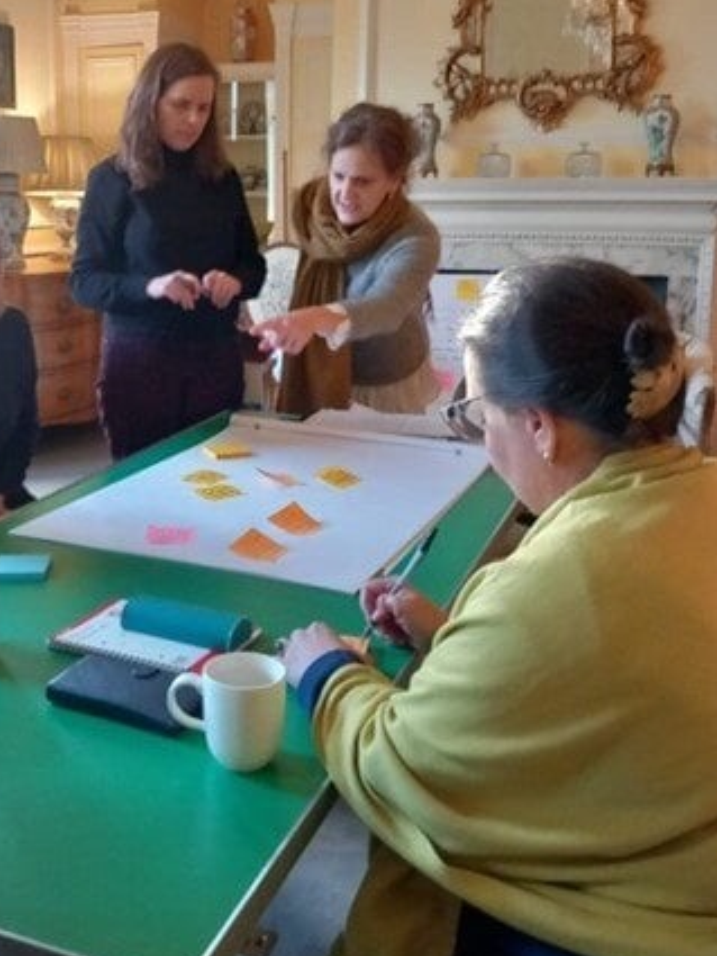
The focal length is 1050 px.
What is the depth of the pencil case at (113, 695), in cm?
108.1
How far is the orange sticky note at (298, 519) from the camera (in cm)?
162.4
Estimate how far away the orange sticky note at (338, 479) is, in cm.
185.6
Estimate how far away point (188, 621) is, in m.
1.201
